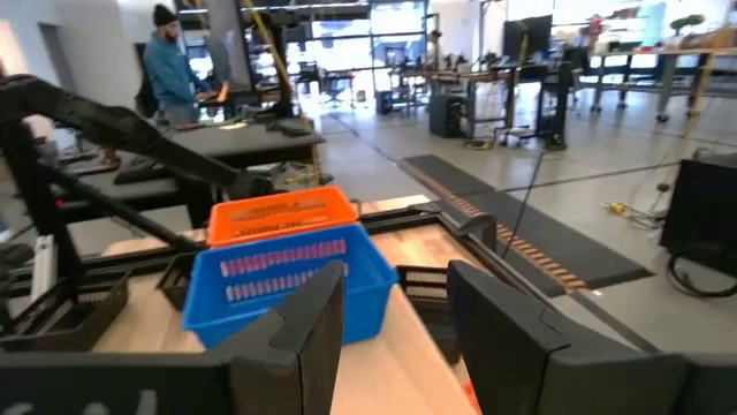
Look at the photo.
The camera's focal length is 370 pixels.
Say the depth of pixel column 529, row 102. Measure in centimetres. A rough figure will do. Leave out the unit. 504
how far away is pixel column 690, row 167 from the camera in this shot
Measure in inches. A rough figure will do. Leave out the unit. 76
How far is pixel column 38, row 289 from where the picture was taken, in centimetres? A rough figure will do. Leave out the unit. 61
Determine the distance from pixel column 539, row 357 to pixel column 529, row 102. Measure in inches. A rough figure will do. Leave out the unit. 222
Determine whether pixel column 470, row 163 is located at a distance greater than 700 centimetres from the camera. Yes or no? No.
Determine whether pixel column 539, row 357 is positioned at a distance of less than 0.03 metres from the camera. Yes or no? No.
